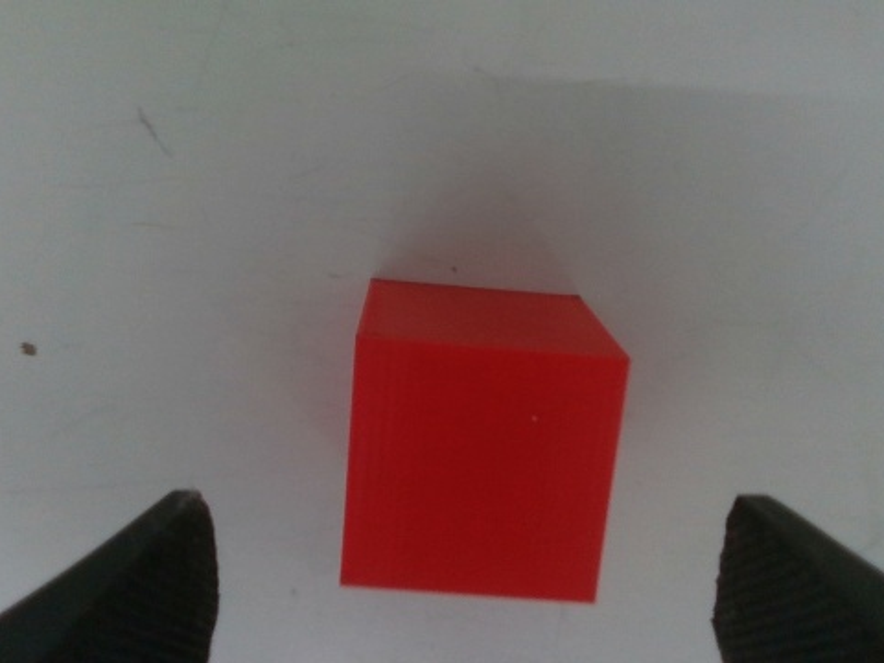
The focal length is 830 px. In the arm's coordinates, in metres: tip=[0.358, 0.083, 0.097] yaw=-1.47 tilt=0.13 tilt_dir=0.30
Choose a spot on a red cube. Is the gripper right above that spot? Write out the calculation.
Red cube: at (485, 439)
Going straight down, the gripper lands at: (468, 468)
Error right in the picture ≈ 0.003 m
Error up in the picture ≈ 0.006 m
Picture right, in the arm's axes = (cos(yaw), sin(yaw)) = (cos(-1.47), sin(-1.47)) = (0.101, -0.995)
Picture up, in the arm's axes = (-sin(yaw), cos(yaw)) = (0.995, 0.101)
Move = error right · picture right + error up · picture up = 0.003 · (0.101, -0.995) + 0.006 · (0.995, 0.101) = (0.006, -0.002) m
New position = tip + move = (0.358, 0.083) + (0.006, -0.002) = (0.364, 0.081) m
Length of the move = √(0.006² + (-0.002)²) = 0.006 m
Lined up (within 0.02 m)? 0.006 < 0.02, so yes
